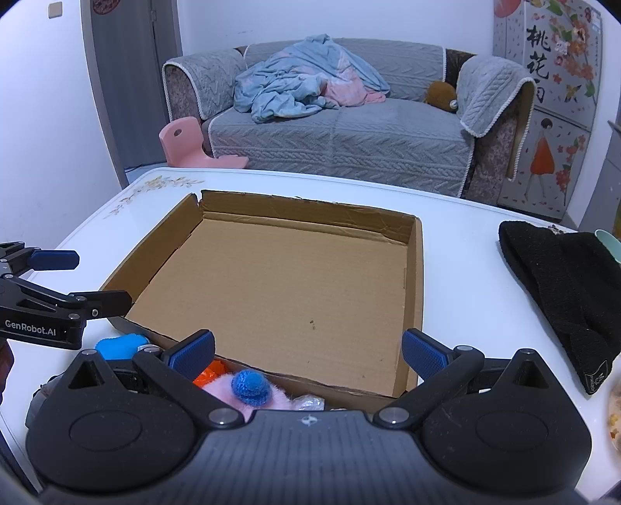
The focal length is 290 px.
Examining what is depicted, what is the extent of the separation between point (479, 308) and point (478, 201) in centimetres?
103.1

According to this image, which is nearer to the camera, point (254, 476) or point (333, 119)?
point (254, 476)

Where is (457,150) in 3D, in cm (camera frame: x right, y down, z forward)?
(58.2, -44.6, 94.8)

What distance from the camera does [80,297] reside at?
14.6 centimetres

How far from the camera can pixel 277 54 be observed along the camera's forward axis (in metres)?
1.241

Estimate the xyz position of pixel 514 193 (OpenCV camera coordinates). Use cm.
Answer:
(105.0, -36.1, 115.4)

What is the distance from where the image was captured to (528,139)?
956mm

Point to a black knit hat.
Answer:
(563, 288)

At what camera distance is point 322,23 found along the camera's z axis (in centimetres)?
123.8

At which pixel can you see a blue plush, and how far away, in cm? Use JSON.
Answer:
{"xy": [117, 348], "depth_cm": 22.1}

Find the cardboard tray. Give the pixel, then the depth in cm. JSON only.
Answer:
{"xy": [272, 280], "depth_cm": 33.0}

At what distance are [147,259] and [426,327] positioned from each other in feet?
1.129

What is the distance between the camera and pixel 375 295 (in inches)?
12.01

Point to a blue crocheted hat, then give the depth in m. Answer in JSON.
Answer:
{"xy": [250, 387], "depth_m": 0.173}

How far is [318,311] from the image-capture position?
293 mm

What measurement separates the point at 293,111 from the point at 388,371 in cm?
114.1

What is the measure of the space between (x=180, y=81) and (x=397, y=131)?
3.312 feet

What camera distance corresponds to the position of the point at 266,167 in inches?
48.59

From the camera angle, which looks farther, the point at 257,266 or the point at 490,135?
the point at 490,135

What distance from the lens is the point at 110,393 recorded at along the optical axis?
54 millimetres

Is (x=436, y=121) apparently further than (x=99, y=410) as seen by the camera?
Yes
